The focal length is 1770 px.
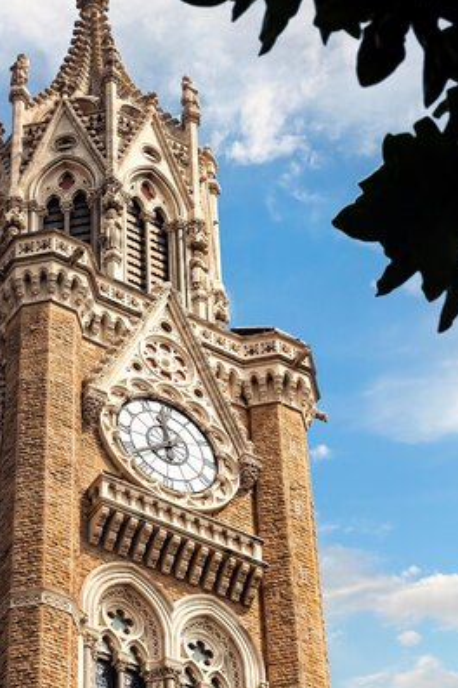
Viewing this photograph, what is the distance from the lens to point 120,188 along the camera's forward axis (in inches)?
1584

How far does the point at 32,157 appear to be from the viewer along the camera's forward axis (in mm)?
41516

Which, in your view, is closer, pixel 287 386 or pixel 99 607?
pixel 99 607

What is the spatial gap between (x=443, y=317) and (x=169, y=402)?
29.2 m

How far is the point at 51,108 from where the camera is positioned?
4298 centimetres

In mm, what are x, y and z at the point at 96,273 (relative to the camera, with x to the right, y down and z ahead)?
(-2725, -1443, 36353)

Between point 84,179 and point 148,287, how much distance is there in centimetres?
368

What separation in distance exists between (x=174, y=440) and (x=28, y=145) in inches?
409

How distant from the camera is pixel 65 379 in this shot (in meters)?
33.3

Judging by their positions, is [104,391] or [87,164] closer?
[104,391]

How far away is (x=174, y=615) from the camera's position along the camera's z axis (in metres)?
32.1

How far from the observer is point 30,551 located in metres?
30.1

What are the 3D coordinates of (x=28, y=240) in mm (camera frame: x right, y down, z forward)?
(-4029, -2076, 35586)

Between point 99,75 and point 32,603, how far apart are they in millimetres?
18620

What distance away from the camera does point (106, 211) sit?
39657 mm

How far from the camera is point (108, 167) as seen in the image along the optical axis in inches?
1600

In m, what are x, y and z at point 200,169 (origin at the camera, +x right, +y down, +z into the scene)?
(-0.70, -4.25, 43.25)

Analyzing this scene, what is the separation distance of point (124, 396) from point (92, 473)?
2289 mm

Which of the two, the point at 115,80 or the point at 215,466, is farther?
the point at 115,80

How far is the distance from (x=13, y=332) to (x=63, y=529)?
17.4 feet

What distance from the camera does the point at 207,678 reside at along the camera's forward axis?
31851mm
